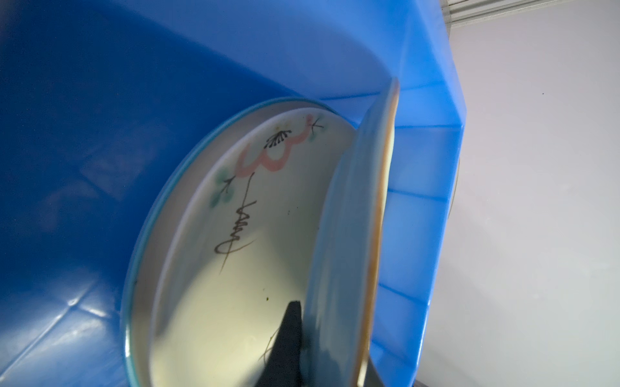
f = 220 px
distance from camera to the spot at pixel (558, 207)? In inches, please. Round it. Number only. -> 18
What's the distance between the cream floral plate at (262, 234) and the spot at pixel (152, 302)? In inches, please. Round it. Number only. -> 2
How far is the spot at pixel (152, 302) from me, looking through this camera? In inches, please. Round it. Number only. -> 3
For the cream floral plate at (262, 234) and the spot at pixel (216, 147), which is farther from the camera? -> cream floral plate at (262, 234)
